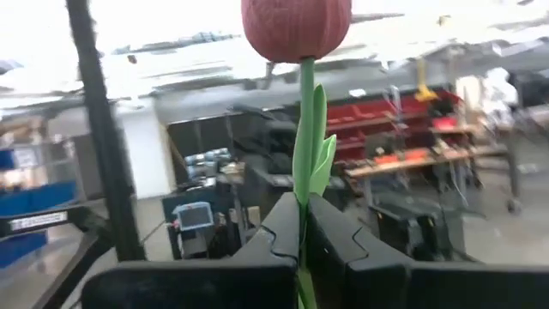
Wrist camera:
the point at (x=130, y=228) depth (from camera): 20.2in.
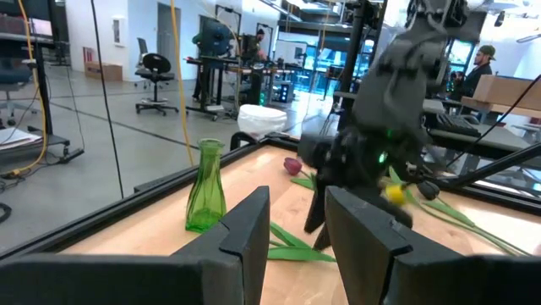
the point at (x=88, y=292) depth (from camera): 1.4in.
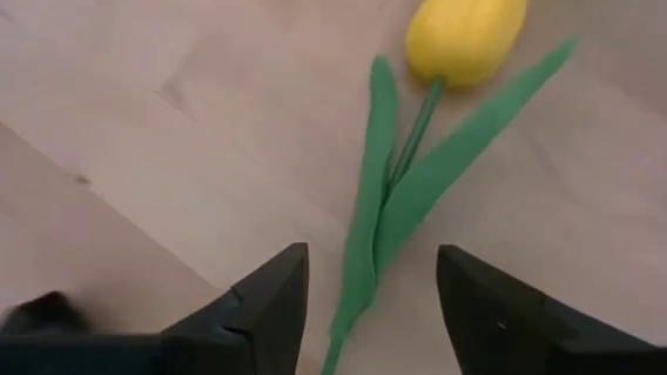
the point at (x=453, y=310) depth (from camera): 3.6in.
